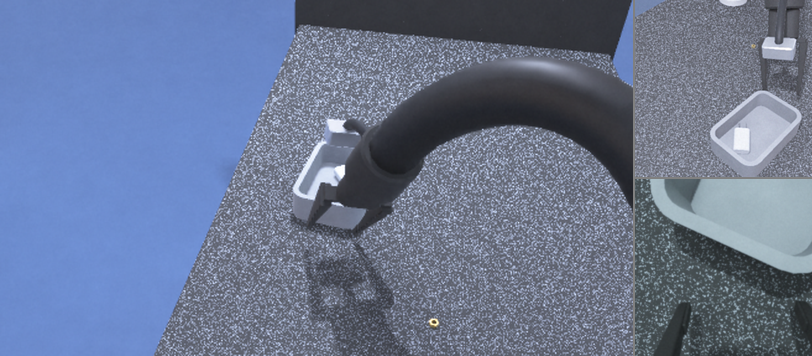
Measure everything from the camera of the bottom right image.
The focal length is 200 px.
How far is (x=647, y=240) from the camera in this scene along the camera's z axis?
5.97 inches

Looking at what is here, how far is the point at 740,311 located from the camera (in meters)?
0.14

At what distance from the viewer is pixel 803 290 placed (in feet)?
0.43

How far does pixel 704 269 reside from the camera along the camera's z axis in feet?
0.47

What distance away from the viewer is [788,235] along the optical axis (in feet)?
0.42

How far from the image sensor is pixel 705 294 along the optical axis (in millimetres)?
145

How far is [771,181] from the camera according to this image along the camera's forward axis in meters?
0.13

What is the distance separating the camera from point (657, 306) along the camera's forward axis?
0.15 metres

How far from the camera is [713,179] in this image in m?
0.13
